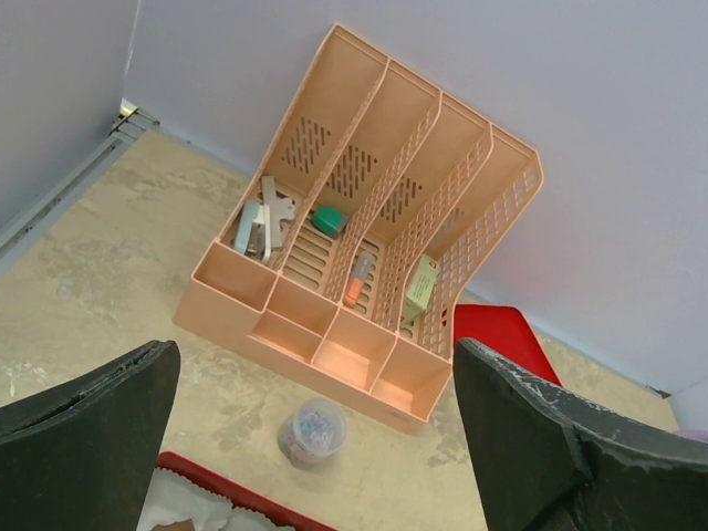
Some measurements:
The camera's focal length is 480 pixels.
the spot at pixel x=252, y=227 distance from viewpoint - 65.3 centimeters.
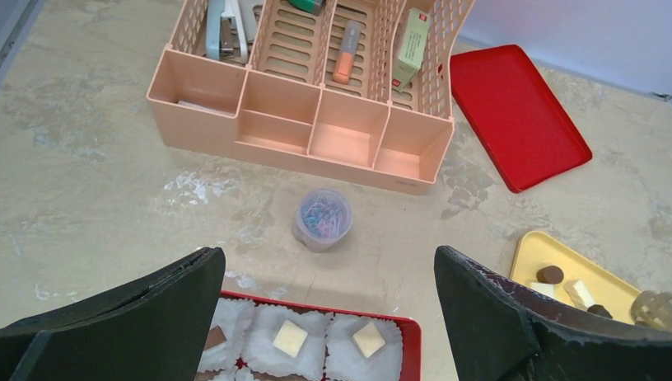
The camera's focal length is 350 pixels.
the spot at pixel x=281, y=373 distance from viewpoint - 33.4 centimeters.
